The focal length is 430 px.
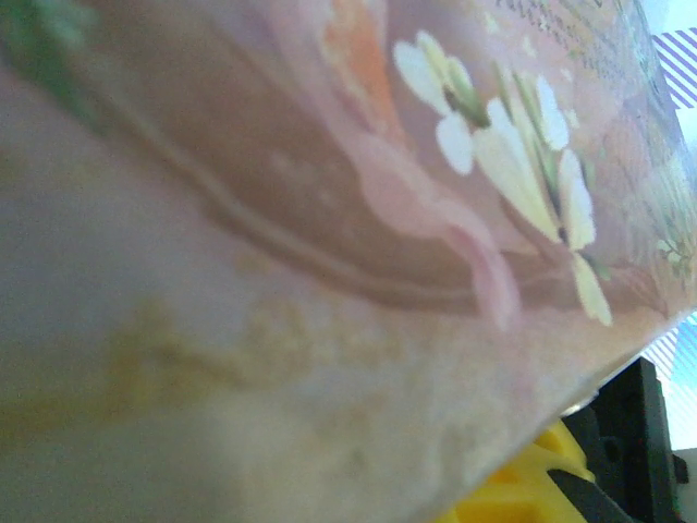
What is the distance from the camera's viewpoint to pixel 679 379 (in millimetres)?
560
